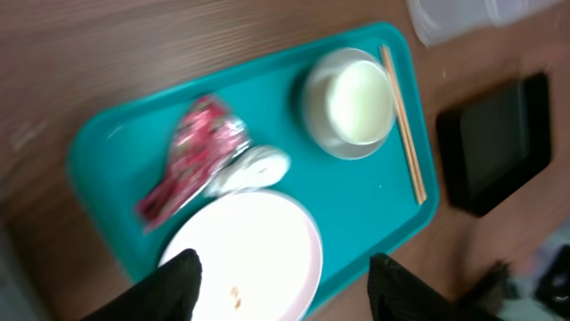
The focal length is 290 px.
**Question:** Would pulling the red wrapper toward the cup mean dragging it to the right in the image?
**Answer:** yes

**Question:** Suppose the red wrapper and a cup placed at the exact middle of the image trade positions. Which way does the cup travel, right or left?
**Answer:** left

